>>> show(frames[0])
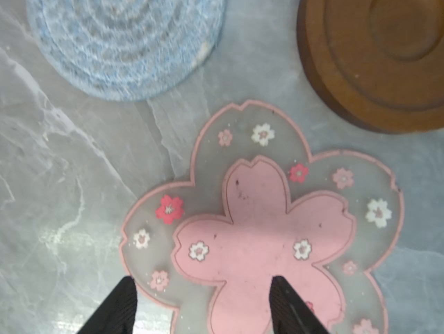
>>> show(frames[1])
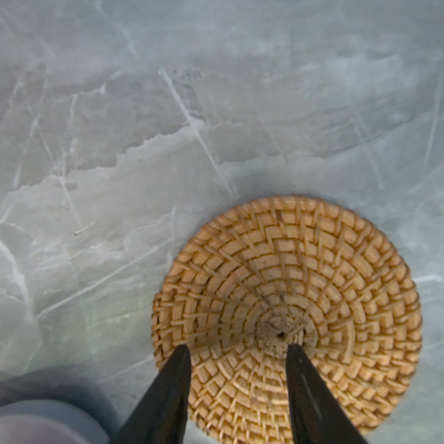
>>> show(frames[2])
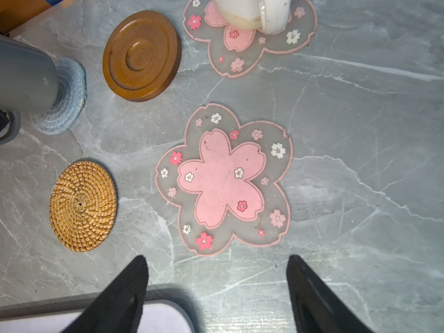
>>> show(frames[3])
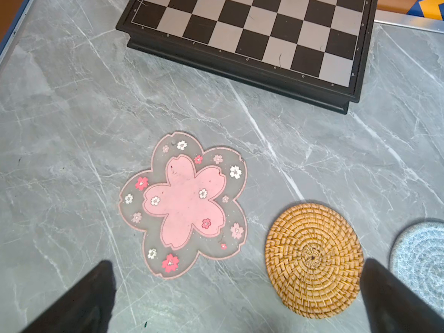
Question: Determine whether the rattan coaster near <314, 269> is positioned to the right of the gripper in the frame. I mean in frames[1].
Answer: Yes

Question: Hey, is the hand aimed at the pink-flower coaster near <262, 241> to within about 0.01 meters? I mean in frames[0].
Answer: No

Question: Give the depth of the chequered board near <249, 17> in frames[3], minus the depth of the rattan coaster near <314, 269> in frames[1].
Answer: 0.234 meters

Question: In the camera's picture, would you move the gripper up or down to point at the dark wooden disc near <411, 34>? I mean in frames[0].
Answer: Up

